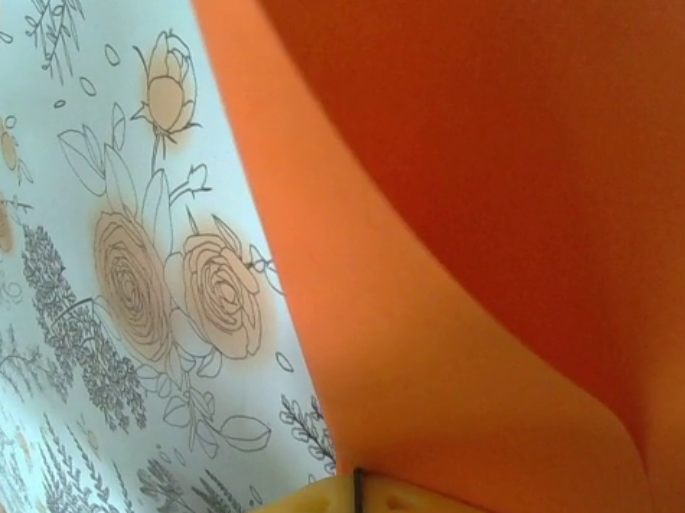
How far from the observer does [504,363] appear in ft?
0.210

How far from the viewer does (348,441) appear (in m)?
0.087

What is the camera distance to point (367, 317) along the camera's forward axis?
76 mm

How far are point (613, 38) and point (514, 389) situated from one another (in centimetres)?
3.8

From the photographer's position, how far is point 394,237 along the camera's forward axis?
0.069m

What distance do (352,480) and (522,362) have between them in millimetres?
36

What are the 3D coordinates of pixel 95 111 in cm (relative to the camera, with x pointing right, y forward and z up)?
(-5.6, 12.9, 3.3)

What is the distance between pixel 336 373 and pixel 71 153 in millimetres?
101

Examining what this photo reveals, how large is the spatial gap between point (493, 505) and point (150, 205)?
3.54 inches

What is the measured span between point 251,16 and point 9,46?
114 mm

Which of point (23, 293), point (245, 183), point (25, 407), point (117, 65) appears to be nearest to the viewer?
point (245, 183)

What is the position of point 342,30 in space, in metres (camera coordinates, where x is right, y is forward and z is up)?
(0.000, 0.068, 0.027)

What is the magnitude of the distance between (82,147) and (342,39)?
95mm

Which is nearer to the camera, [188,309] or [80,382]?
[188,309]

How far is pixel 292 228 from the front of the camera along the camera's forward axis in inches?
3.31

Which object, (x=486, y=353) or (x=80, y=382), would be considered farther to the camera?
(x=80, y=382)

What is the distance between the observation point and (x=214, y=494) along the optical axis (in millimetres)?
138

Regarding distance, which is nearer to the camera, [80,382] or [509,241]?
[509,241]

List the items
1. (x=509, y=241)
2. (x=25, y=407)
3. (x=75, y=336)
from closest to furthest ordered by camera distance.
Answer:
(x=509, y=241)
(x=75, y=336)
(x=25, y=407)

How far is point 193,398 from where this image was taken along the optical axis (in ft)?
0.430

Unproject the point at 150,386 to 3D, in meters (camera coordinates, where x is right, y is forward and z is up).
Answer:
(-0.051, 0.148, -0.035)

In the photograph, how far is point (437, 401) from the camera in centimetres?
7.2

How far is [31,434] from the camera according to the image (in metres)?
0.273
